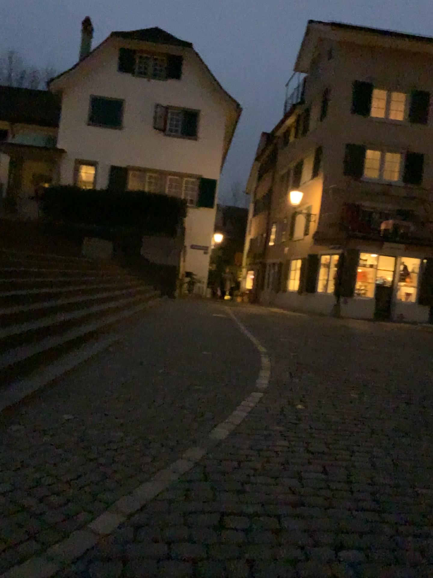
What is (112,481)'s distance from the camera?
9.35 feet

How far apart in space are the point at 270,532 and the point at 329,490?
691 millimetres

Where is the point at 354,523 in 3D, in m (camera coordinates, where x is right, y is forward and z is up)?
(0.75, 2.62, -1.31)

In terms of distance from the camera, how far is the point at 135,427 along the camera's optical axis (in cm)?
377

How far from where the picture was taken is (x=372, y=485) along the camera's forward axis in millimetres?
3127

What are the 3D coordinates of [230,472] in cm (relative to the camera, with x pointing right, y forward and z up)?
(9, 316, -124)

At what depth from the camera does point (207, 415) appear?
4316mm

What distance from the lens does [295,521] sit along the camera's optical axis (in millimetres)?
2588

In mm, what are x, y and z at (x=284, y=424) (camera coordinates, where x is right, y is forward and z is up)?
(603, 4242, -1248)

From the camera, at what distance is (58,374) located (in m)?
4.78

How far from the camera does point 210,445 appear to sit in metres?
3.62

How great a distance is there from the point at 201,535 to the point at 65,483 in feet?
2.83

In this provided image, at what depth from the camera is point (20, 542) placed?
7.17ft

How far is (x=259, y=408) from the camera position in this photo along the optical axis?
467 cm
